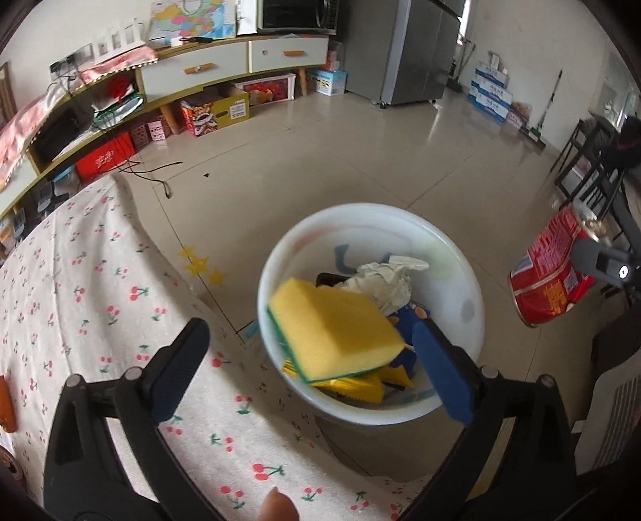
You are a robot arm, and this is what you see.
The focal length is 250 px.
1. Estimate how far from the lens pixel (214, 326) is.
about 16.5 cm
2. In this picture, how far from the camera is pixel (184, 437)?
about 10.0 cm
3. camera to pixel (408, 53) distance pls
about 91.3 cm
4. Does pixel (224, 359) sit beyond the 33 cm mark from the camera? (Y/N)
N
